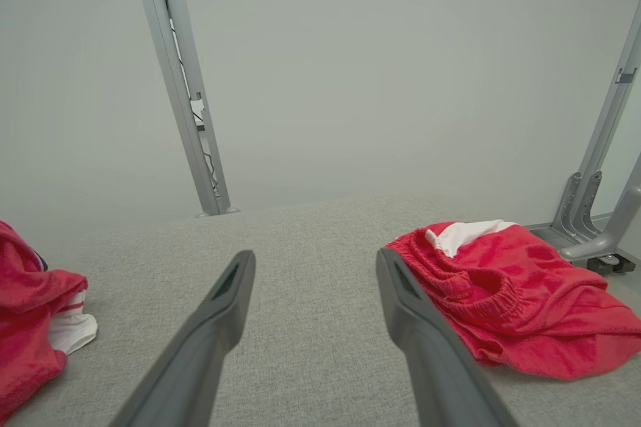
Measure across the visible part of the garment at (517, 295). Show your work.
Actual size ≈ 15.8 cm
Opposite edges: (445, 222), (594, 374)
Size in the image = √((594 - 445)² + (374 - 222)²) = 213 px
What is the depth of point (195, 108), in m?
0.62
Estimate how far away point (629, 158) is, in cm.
77.0
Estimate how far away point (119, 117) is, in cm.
59.8
